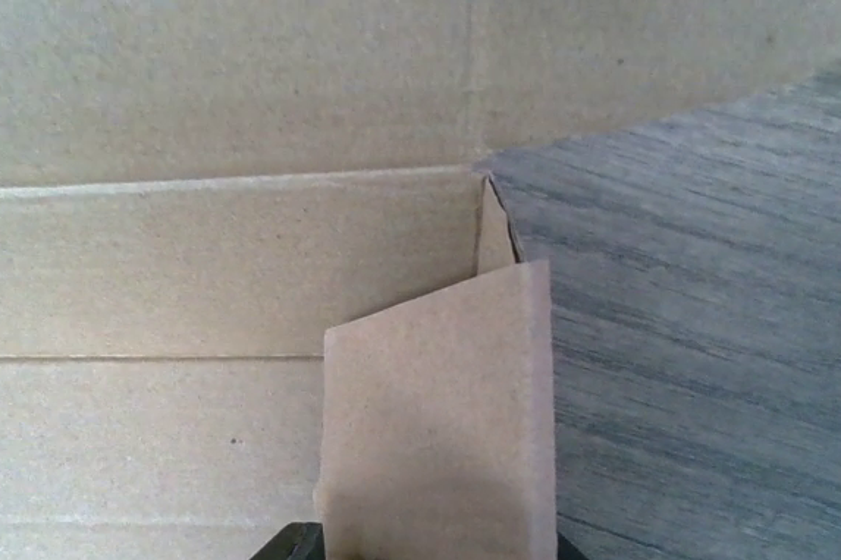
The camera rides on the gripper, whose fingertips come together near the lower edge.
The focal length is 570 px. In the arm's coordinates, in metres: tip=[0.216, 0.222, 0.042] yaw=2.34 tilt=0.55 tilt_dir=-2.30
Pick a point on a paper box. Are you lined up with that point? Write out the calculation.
Paper box: pixel (193, 186)
Where the gripper would land: (419, 558)
Offset right in the image: about -0.054 m
Offset up in the image: about 0.078 m
Image right, in the arm's axes = (cos(yaw), sin(yaw)) = (cos(2.34), sin(2.34)) = (-0.696, 0.718)
Image up, in the arm's axes = (-sin(yaw), cos(yaw)) = (-0.718, -0.696)
Move = offset right * image right + offset up * image up = -0.054 * (-0.696, 0.718) + 0.078 * (-0.718, -0.696) = (-0.018, -0.093) m
New position = tip + move = (0.216, 0.222) + (-0.018, -0.093) = (0.198, 0.129) m
Distance to move = sqrt((-0.018)^2 + (-0.093)^2) = 0.095 m
Lined up (within 0.02 m)? 0.095 >= 0.02, so no
